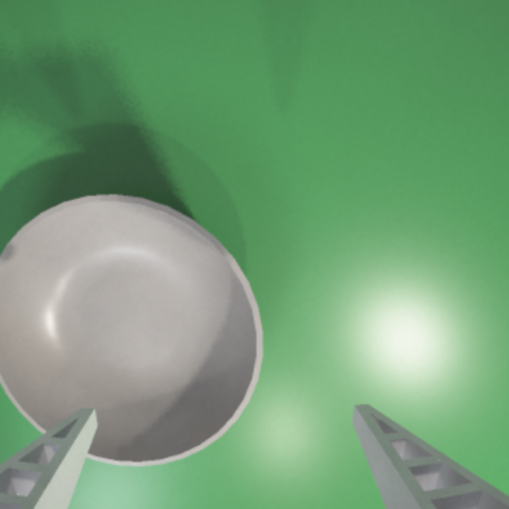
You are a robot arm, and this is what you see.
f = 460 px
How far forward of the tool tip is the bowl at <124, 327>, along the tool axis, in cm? Approx. 11.6 centimeters.
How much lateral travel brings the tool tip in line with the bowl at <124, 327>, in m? Left 0.056 meters.
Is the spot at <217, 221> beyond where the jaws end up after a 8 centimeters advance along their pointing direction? Yes.
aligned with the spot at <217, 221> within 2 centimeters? No.
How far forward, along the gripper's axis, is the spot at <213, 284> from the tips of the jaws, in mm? Approx. 105 millimeters.
